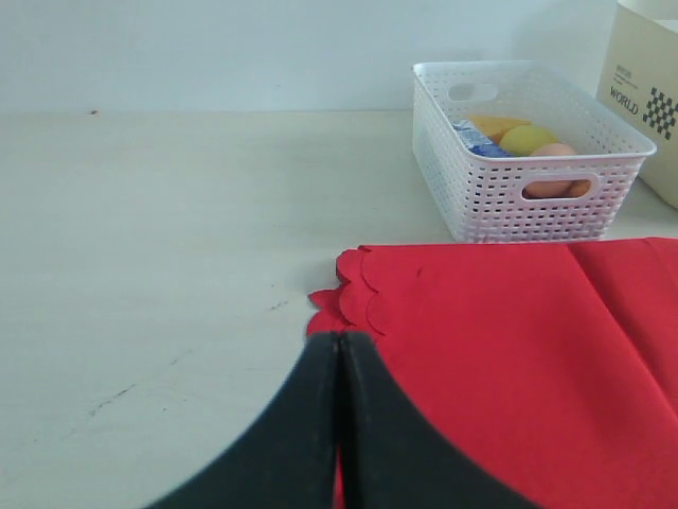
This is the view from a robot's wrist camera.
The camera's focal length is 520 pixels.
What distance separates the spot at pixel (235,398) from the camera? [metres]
0.312 m
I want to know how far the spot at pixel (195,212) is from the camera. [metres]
0.473 m
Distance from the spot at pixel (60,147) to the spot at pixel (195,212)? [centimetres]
21.2 cm
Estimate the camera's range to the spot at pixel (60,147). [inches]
22.5 in
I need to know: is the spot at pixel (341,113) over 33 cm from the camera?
yes
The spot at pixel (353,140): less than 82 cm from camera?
yes
